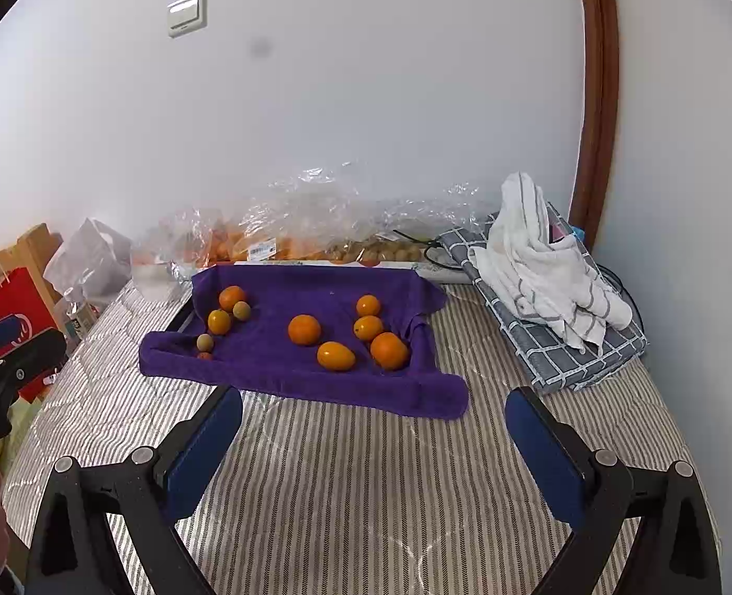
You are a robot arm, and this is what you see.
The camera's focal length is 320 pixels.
| sensor-to-surface at (265, 89) distance | 47.5 cm. |
| sensor-to-surface at (523, 279) distance | 37.2 cm. |
| sensor-to-surface at (431, 258) distance | 51.1 cm. |
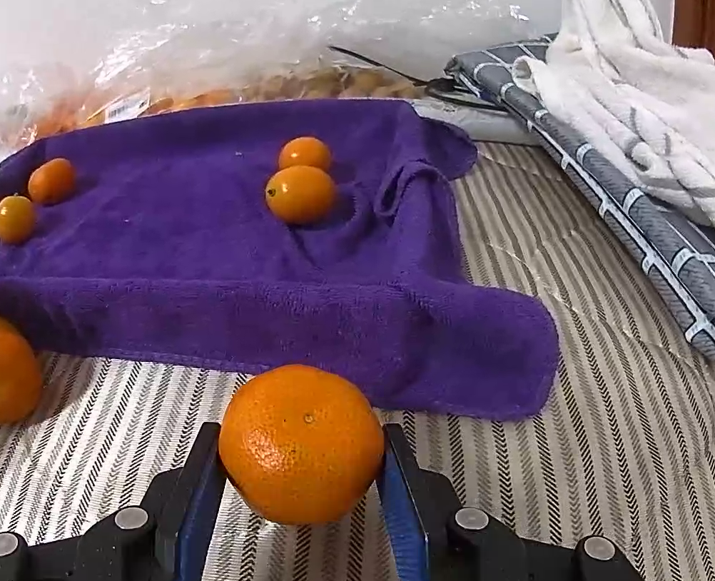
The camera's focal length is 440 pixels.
| sensor-to-surface at (542, 2) distance | 32.2 cm. |
| sensor-to-surface at (556, 434) distance | 13.8 cm. |
| sensor-to-surface at (141, 98) distance | 36.2 cm. |
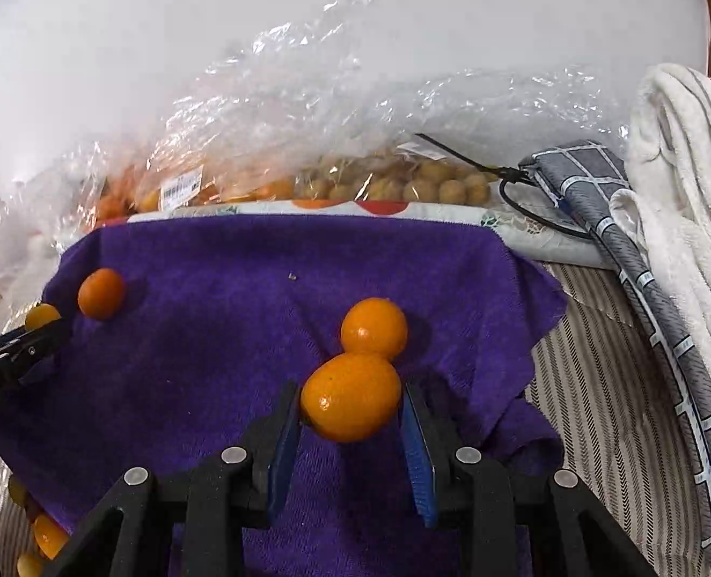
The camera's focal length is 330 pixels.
| sensor-to-surface at (419, 539) distance | 9.6 cm. |
| sensor-to-surface at (413, 508) distance | 10.6 cm. |
| sensor-to-surface at (468, 118) distance | 19.9 cm. |
